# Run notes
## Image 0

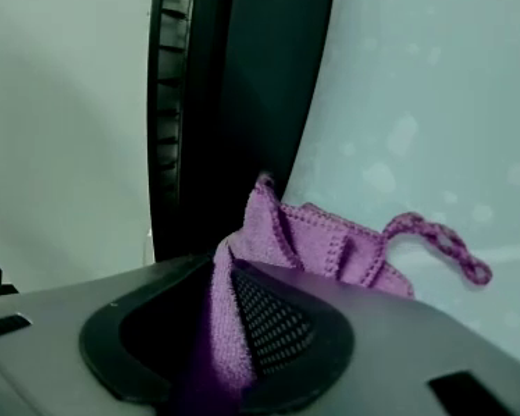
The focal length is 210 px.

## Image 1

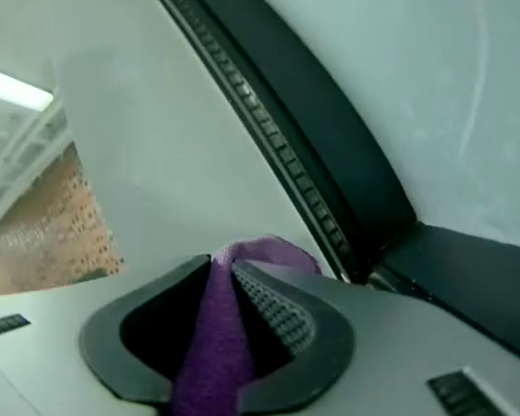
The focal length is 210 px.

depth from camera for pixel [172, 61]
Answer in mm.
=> about 264 mm
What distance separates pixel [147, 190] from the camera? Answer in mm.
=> about 300 mm
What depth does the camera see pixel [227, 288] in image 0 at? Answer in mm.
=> about 108 mm
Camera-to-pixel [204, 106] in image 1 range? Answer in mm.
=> about 275 mm
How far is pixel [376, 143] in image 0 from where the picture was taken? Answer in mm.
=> about 71 mm
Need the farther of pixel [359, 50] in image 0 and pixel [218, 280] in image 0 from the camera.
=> pixel [218, 280] in image 0
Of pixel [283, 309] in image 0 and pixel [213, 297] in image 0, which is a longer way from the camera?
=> pixel [213, 297] in image 0
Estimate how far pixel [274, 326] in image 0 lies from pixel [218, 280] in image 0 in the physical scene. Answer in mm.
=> about 38 mm
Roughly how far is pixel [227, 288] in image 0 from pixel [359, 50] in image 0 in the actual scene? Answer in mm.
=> about 122 mm
